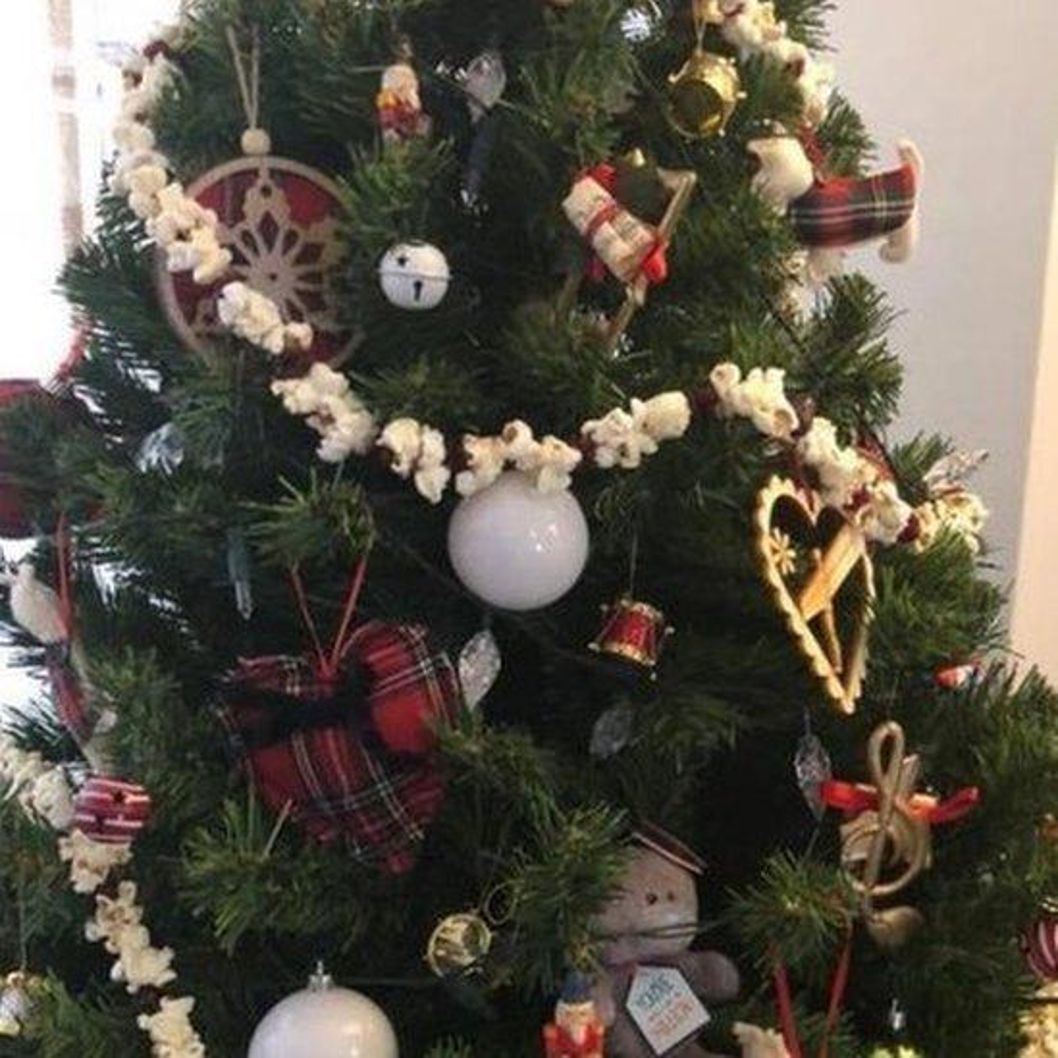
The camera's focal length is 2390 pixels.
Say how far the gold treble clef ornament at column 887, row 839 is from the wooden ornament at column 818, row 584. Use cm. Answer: approx 13.2 cm
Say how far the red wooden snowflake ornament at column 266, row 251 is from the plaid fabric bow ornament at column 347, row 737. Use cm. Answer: approx 22.6 cm
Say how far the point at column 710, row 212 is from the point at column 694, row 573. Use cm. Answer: approx 17.0 cm
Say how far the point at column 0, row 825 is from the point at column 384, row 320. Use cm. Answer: approx 29.1 cm
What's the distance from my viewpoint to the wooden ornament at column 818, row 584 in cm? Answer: 108.7 cm from the camera.
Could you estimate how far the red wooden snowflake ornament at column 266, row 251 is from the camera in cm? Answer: 108.3 cm, roughly.
